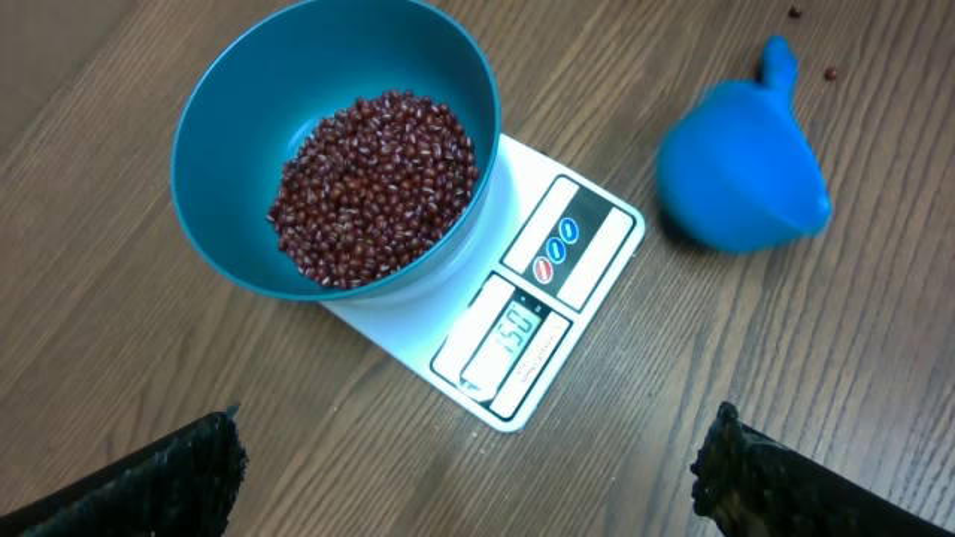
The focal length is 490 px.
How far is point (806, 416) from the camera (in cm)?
25.6
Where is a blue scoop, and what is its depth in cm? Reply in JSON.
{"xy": [743, 196], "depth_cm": 23.7}
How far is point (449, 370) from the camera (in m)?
0.274
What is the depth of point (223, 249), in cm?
23.6
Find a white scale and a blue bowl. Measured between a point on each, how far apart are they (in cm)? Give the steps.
White scale: pixel (482, 325), depth ≈ 27.8 cm
Blue bowl: pixel (336, 51), depth ≈ 28.2 cm
Difference across the image ≈ 18.1 cm
Depth difference = 28.2 - 27.8 = 0.4 cm
Distance = √(difference across the image² + depth difference²) = √(18.1² + 0.4²) = 18.1 cm
